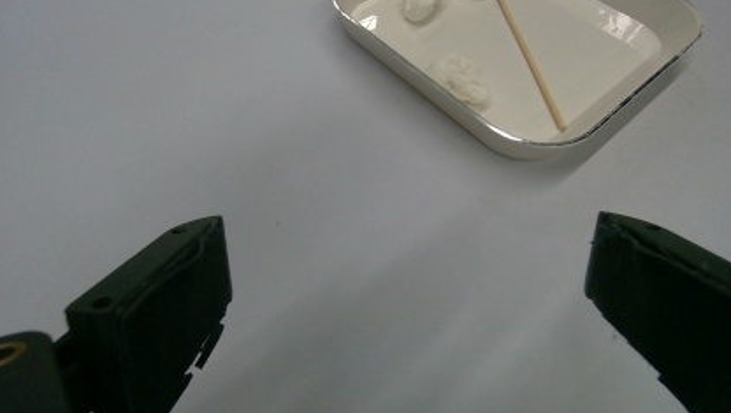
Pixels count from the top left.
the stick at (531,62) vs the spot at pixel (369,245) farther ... the stick at (531,62)
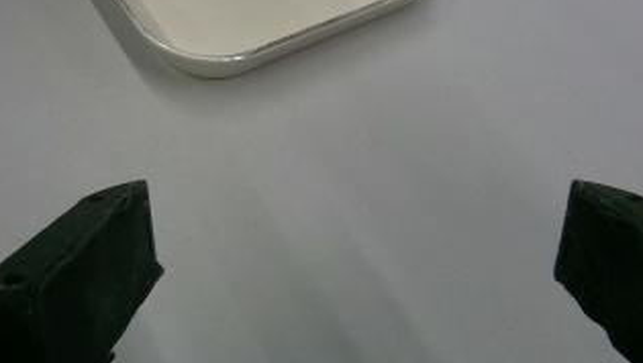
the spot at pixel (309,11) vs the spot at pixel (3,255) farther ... the spot at pixel (309,11)
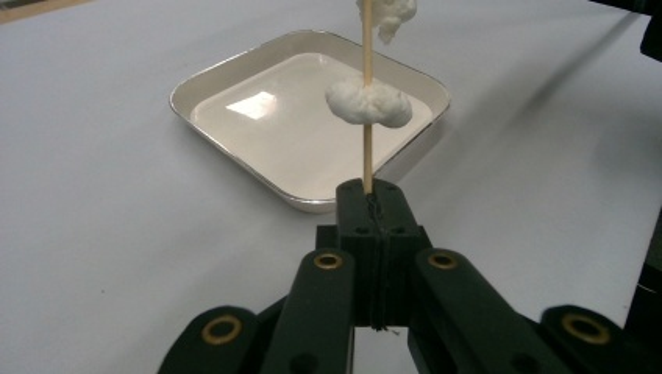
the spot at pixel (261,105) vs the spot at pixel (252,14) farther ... the spot at pixel (252,14)
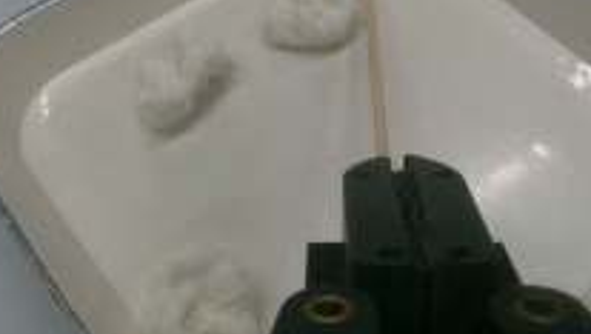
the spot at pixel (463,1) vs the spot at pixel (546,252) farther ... the spot at pixel (463,1)
